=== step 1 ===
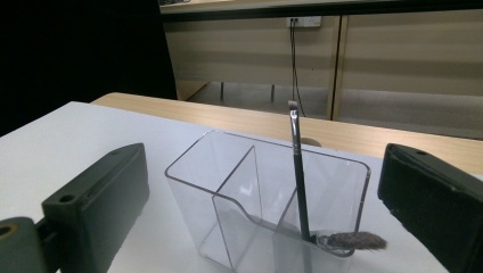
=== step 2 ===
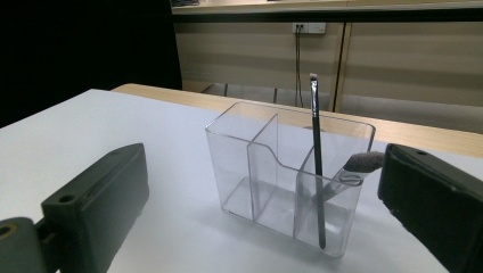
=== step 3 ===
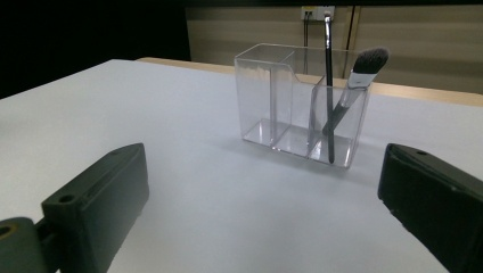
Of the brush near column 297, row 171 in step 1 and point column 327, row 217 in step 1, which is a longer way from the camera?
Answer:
Looks like point column 327, row 217 in step 1.
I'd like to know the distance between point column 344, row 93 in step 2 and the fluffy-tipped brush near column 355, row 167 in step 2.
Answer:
approx 1426 millimetres
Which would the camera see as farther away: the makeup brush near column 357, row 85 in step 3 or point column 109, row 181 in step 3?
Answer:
The farther one is the makeup brush near column 357, row 85 in step 3.
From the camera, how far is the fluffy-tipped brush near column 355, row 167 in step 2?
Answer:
I'd say 145 millimetres.
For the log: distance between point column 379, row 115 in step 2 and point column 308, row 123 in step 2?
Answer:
About 1686 millimetres, straight-line.
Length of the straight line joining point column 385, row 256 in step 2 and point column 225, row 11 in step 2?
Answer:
Approximately 1144 millimetres.
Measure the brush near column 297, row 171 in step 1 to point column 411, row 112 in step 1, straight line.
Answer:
1725 millimetres
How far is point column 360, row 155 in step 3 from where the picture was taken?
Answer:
I'd estimate 264 millimetres.
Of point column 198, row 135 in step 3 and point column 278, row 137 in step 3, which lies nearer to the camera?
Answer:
Looks like point column 278, row 137 in step 3.
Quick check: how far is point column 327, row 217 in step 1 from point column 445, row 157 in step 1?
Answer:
Somewhere around 236 millimetres.
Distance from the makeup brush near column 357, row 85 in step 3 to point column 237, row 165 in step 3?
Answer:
It's about 138 millimetres.
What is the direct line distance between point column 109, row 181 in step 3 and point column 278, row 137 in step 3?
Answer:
217 millimetres or so.
